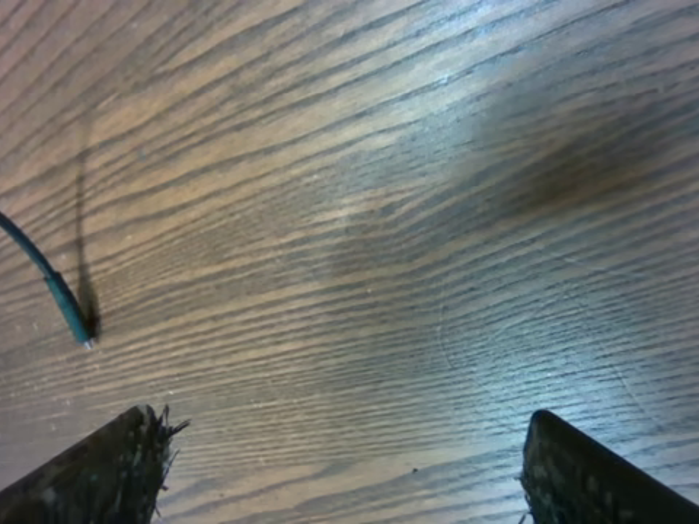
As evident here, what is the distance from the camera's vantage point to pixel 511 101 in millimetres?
130

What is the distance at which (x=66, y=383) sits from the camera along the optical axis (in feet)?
0.776

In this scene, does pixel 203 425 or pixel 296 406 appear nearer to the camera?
pixel 296 406

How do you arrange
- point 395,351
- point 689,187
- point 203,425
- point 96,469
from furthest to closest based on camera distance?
point 203,425
point 395,351
point 689,187
point 96,469

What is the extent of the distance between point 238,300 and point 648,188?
0.141 m

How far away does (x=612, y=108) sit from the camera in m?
0.123

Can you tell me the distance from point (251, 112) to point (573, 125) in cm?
9.9

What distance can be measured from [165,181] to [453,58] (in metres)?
0.112

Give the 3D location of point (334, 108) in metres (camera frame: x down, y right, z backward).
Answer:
(-0.048, -0.005, -0.147)

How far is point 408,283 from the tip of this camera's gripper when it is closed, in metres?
0.071

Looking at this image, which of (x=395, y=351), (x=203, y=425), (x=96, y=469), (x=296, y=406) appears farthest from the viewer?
(x=203, y=425)

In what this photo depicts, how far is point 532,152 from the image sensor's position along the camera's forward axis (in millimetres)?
133

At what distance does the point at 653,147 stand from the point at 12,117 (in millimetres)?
231

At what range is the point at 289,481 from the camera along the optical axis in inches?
8.09

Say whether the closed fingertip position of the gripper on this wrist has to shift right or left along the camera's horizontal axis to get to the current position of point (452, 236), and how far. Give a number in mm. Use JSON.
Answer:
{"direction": "right", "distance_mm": 32}

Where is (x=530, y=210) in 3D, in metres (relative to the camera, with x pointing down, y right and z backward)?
(-0.015, 0.053, -0.138)

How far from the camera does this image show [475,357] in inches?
6.23

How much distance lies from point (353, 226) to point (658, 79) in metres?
0.093

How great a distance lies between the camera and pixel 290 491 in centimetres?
20.8

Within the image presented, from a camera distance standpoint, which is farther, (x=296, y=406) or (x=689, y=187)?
(x=296, y=406)

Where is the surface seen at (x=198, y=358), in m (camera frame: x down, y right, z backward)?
(0.041, -0.064, -0.201)

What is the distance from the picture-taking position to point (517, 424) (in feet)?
0.528

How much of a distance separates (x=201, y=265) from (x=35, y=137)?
8.9 centimetres

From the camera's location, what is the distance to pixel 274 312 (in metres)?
0.180

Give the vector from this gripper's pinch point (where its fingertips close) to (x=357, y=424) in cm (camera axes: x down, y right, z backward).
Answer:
(2.9, 0.3, -8.8)

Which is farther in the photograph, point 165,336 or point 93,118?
point 165,336

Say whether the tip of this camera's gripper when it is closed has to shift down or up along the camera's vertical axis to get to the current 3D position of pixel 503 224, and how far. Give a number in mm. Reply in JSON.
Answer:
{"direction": "up", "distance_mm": 45}
